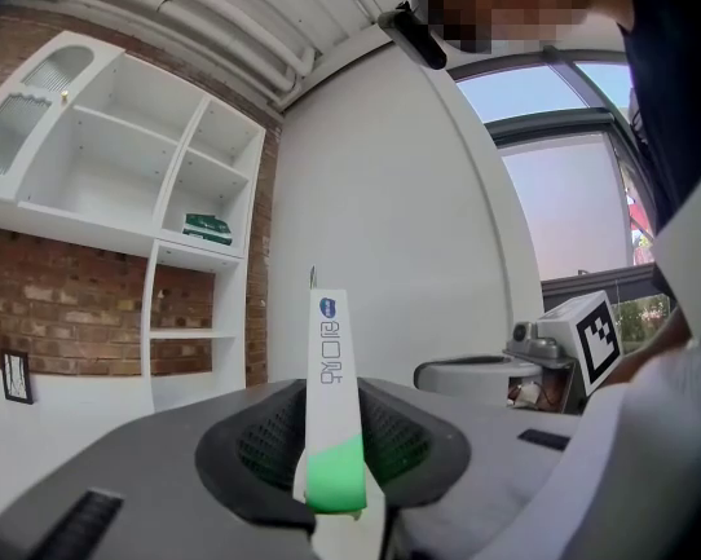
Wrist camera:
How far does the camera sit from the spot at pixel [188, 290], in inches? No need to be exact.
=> 27 in, roughly.
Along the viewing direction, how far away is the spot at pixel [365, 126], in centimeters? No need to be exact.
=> About 84 cm from the camera.
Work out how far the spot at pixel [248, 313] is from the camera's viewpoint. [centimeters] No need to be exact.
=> Maybe 93 cm.
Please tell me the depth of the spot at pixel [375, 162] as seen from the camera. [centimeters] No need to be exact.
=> Estimated at 78 cm.
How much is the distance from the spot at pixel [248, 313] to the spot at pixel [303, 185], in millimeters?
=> Best guess: 769 mm.
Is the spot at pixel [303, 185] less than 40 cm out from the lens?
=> no
